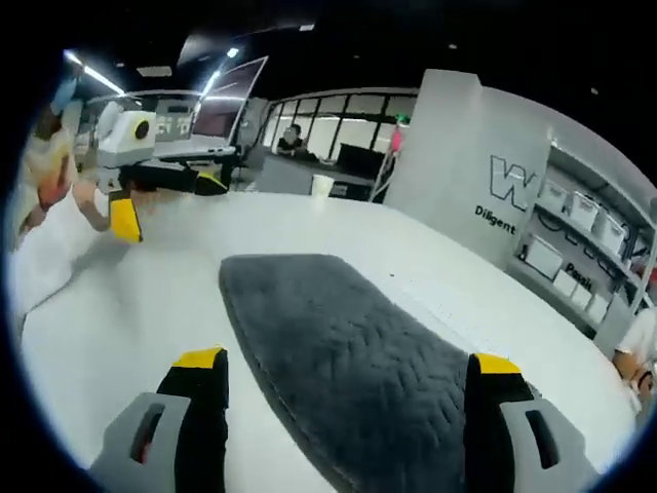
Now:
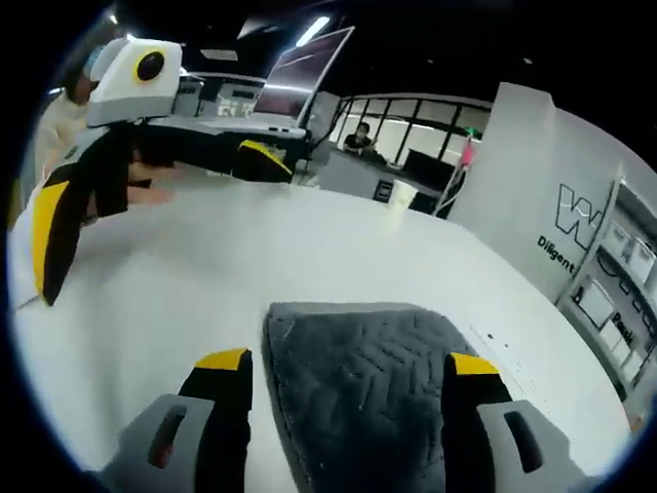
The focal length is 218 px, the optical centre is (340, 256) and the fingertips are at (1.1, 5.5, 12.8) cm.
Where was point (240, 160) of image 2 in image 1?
[197, 185]
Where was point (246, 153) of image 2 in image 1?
[201, 181]
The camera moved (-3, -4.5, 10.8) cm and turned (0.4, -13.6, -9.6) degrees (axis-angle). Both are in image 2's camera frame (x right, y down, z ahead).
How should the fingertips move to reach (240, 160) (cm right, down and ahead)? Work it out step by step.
In image 1: (197, 185)
Lens distortion: too large to triangulate
Estimated depth ~ 13.8 cm
Right of the camera ~ -7.4 cm
Down from the camera ~ -7.1 cm
Offset = (right, down, depth) - fingertips = (-7.4, -7.1, 13.8) - (1.1, 5.5, 12.8) = (-8.5, -12.6, 1.0) cm
Between the fingers? no
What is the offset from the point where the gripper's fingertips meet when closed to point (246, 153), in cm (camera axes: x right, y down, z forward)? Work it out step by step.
In image 1: (201, 181)
Lens distortion: too large to triangulate
Estimated depth ~ 13.7 cm
Right of the camera ~ -6.9 cm
Down from the camera ~ -7.6 cm
Offset = (right, down, depth) - fingertips = (-6.9, -7.6, 13.7) - (1.1, 5.5, 12.8) = (-8.0, -13.1, 0.9) cm
Between the fingers? no
